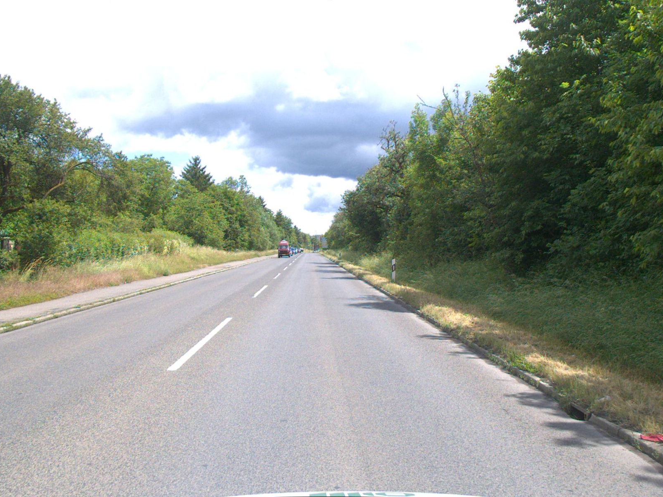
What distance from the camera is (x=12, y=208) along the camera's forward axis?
30.5 meters

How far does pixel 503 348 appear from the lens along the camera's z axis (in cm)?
962

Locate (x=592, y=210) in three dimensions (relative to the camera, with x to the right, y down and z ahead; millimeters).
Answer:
(6912, -964, 17733)

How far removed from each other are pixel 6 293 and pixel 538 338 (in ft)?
45.9

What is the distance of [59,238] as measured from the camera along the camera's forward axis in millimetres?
23698

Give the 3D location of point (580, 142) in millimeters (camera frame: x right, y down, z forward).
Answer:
(6636, -2695, 17850)

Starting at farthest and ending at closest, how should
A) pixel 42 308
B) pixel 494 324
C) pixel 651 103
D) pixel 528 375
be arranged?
pixel 42 308, pixel 651 103, pixel 494 324, pixel 528 375

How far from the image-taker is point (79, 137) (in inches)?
1109

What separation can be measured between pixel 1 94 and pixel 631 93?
23.7m

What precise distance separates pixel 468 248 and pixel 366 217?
3264 centimetres

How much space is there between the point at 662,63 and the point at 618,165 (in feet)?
9.96

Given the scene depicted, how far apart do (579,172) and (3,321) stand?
14.4 m

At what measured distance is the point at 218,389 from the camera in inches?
287

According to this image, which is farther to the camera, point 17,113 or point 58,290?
point 17,113

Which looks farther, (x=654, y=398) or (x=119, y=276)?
(x=119, y=276)

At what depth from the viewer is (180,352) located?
9667 mm

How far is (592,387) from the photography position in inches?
263

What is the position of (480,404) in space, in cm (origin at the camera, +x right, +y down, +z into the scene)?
(148, 148, 667)

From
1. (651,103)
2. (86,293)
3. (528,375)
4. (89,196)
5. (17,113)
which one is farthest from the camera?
(89,196)

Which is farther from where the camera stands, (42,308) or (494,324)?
(42,308)

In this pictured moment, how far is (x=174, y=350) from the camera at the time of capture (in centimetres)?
996

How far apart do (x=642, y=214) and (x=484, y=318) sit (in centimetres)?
386

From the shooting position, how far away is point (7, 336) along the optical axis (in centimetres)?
1266
